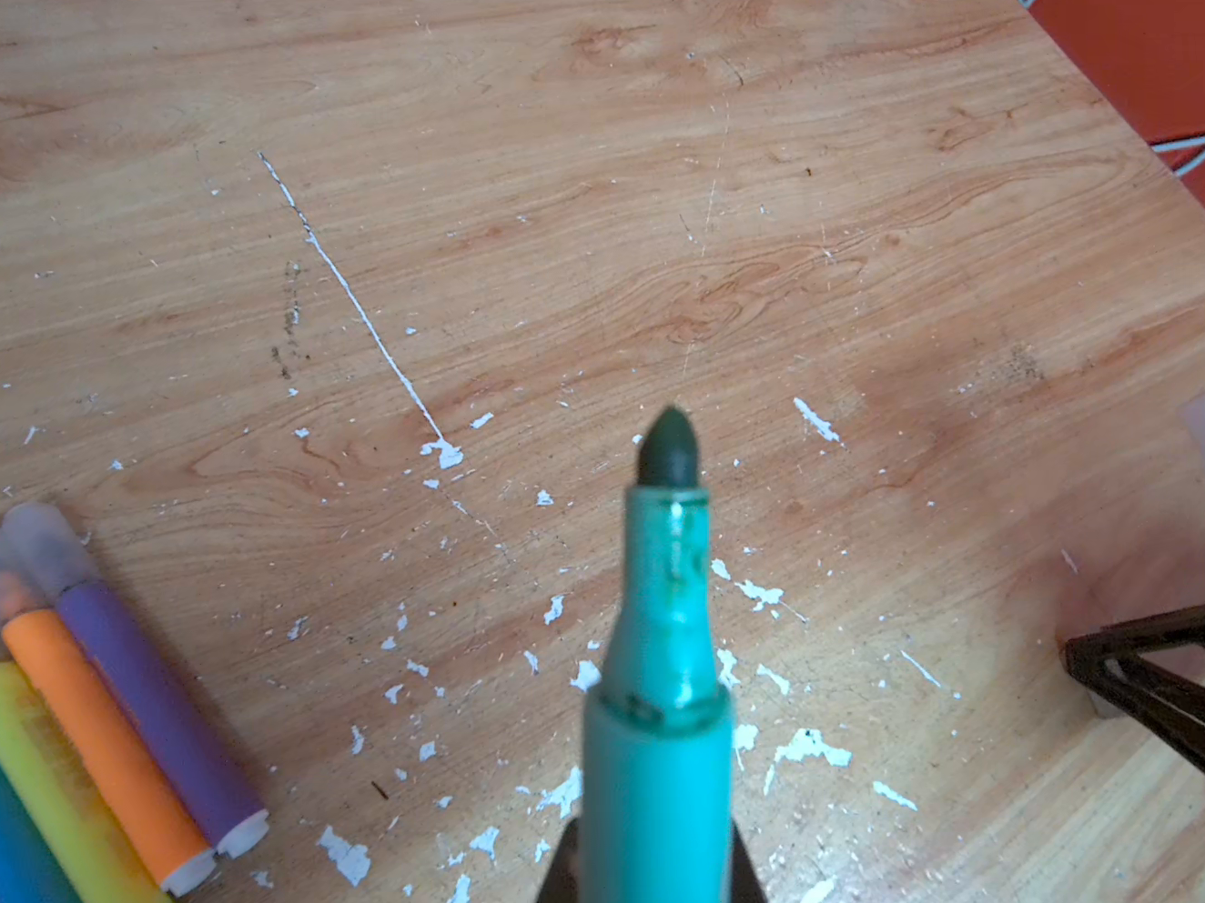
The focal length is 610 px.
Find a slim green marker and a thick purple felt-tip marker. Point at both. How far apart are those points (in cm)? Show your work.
Slim green marker: pixel (666, 894), depth: about 5.6 cm
Thick purple felt-tip marker: pixel (217, 796), depth: about 19.1 cm
Difference in the image plane: about 14.4 cm
Depth difference = 19.1 - 5.6 = 13.5 cm
Total distance = sqrt(difference in the image plane^2 + depth difference^2) = sqrt(14.4^2 + 13.5^2) = 19.7 cm
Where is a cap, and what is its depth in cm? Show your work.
Location: (35, 526)
Opposite edges: (21, 505), (74, 585)
Size in the image = sqrt((74 - 21)^2 + (585 - 505)^2) = 96 px
Physical size: about 3.4 cm
Depth = focal length * physical size / size in the image = 610 * 3.4 / 96 = 21.6 cm
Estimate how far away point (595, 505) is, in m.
0.264
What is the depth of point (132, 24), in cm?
30.9
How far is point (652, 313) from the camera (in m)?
0.306
